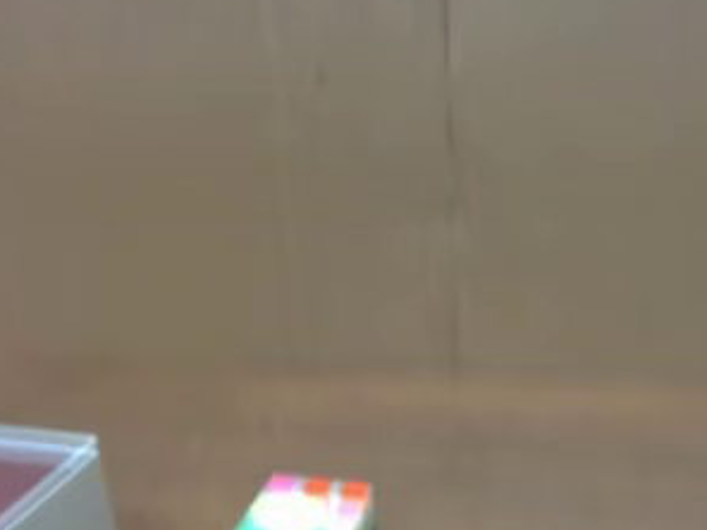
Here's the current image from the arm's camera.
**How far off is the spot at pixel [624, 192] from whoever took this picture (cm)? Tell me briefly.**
The spot at pixel [624, 192] sits 56.4 centimetres from the camera.

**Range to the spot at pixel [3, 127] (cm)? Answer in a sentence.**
By my estimate, the spot at pixel [3, 127] is 69.2 centimetres from the camera.

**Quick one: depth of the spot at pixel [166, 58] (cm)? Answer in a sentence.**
From the viewpoint of this photo, the spot at pixel [166, 58] is 63.2 centimetres away.

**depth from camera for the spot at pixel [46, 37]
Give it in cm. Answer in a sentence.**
The camera's distance to the spot at pixel [46, 37] comes out to 65.4 centimetres.

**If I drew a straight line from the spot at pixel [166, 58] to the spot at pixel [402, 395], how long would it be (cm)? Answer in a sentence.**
The spot at pixel [402, 395] lies at a distance from the spot at pixel [166, 58] of about 32.8 centimetres.

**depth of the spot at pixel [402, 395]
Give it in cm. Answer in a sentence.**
The distance from the camera to the spot at pixel [402, 395] is 61.8 centimetres.

